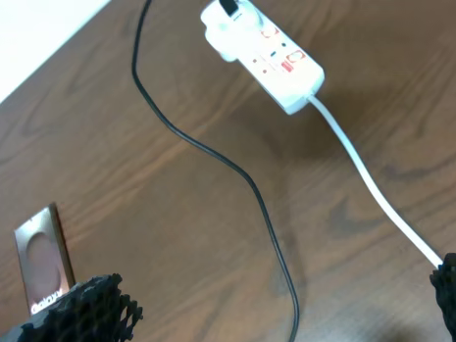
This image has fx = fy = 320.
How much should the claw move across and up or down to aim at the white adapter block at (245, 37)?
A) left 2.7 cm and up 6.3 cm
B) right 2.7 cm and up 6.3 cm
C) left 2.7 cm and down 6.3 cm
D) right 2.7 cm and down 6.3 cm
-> A)
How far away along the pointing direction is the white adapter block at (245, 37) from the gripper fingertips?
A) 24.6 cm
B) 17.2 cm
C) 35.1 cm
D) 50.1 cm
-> C)
